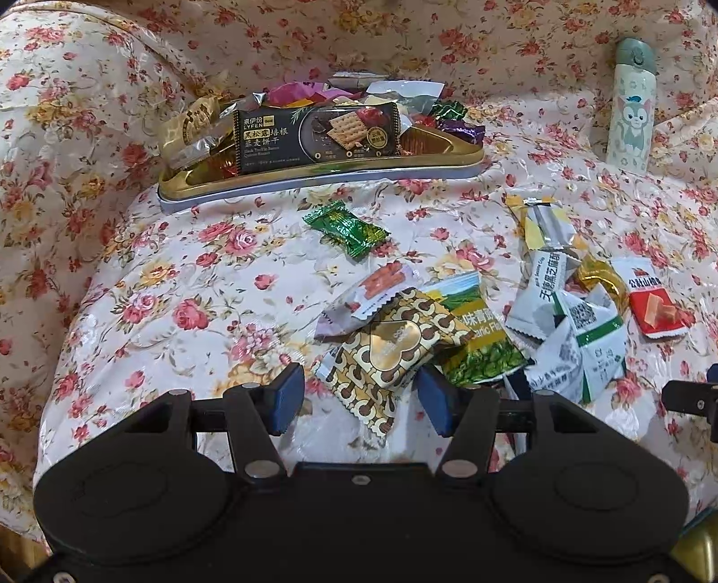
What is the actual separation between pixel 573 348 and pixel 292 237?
19.8 cm

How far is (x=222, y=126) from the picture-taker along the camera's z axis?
0.26m

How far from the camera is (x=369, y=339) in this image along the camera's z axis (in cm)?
15.8

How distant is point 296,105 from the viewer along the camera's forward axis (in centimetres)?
28.5

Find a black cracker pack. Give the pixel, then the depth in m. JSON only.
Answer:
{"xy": [317, 135], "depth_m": 0.247}

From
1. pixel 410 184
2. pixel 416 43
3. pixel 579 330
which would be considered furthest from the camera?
pixel 416 43

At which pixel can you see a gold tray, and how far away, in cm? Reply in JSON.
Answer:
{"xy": [314, 173], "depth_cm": 24.9}

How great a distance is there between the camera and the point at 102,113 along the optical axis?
20.7cm

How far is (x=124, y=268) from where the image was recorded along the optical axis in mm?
227

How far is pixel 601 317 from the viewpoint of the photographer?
14.4cm

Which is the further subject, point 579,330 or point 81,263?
point 81,263

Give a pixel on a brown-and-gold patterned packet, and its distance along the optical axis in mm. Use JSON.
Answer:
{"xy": [386, 354], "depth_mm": 152}

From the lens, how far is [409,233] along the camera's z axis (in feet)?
0.79

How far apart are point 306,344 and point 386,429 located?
0.07 metres

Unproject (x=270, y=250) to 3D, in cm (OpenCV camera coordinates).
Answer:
(-6.7, -3.1, 23.5)

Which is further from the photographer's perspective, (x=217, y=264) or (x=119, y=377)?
(x=217, y=264)

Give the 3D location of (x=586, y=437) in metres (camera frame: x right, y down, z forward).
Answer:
(0.053, 0.034, 0.061)

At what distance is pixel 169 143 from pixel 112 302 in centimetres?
15.9

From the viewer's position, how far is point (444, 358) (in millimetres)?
152

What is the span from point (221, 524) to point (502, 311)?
0.621 ft

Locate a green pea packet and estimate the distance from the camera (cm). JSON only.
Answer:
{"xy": [483, 341], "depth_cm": 15.1}

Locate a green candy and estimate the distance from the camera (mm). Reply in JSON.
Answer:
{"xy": [346, 228], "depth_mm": 227}
